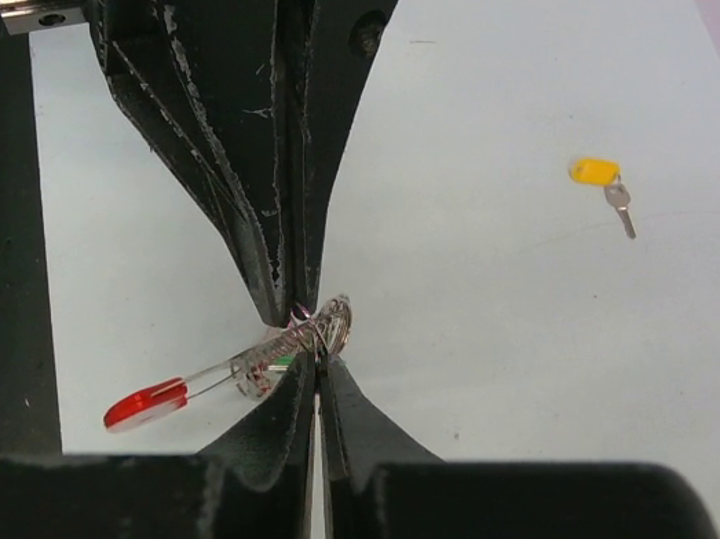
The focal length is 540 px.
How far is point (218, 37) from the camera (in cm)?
9.2
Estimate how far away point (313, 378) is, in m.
0.127
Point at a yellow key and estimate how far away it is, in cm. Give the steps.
Pixel: (588, 169)
Edges: (570, 168), (618, 175)
Span in the image = sqrt((618 - 570)^2 + (175 - 168)^2) = 49 px
Real span ≈ 4.5 cm
Distance = focal length * real span / span in the image = 540 * 4.5 / 49 = 49.6 cm
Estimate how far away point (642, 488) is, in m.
0.033
